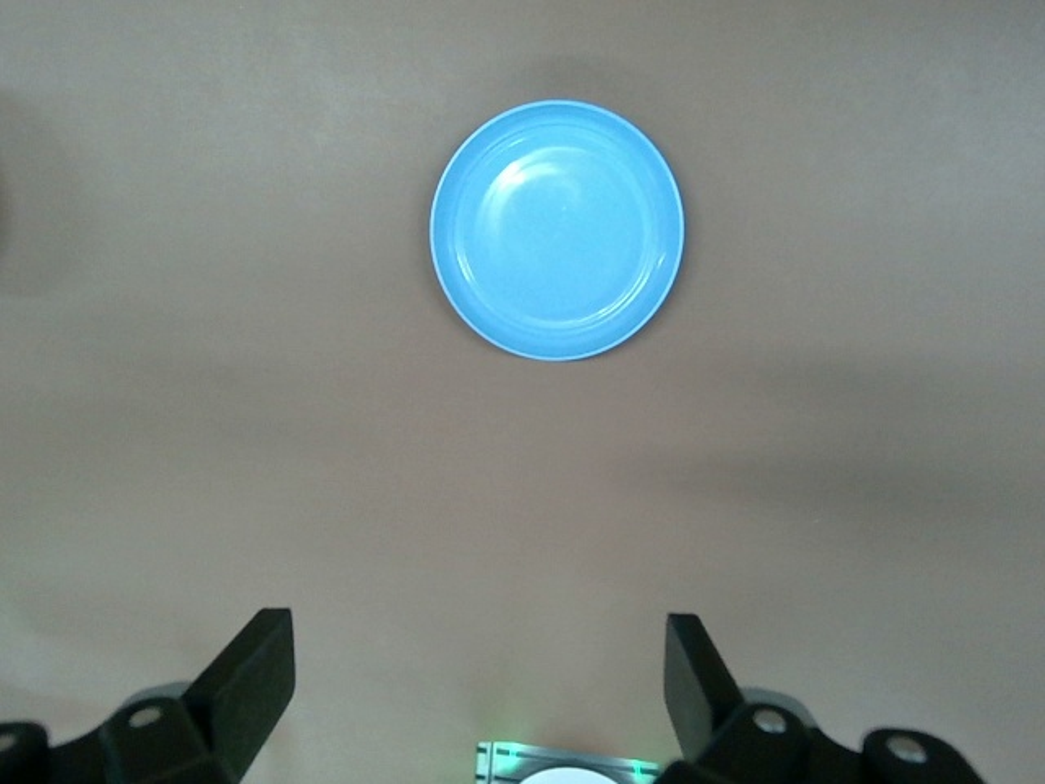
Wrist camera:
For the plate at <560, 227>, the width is 19.8 cm.
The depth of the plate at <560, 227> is 50.8 cm.
